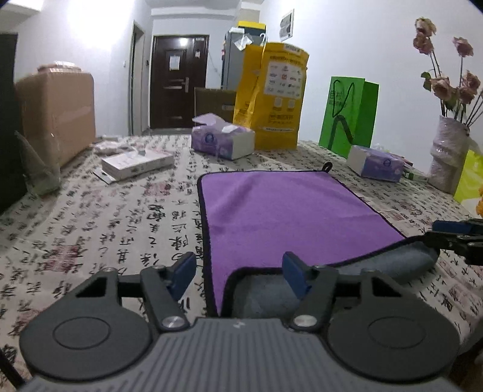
**If a slot were cut just big enough for the purple tissue pack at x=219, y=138 to pass through lying flat, could the yellow bag at x=272, y=83 also pass through it?**
No.

**If the purple tissue pack and the yellow bag at x=272, y=83 were each packed in a box cut exactly to size, which box would the yellow bag at x=272, y=83 go into, the bigger box or the smaller box?**
The bigger box.

**Viewed in portrait after a clockwise quarter-turn, does the green bag at x=349, y=117 lie toward the top or bottom?**
Bottom.

